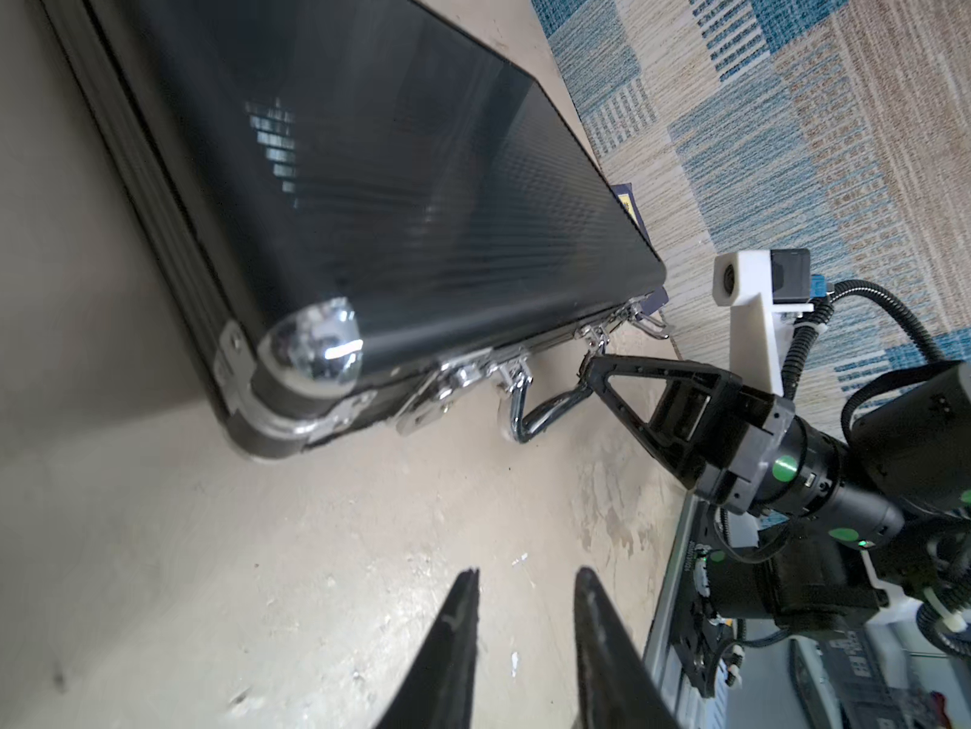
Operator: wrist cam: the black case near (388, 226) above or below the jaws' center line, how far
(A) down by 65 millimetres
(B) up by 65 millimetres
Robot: (B) up by 65 millimetres
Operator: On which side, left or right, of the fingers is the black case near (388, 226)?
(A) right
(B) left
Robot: (B) left
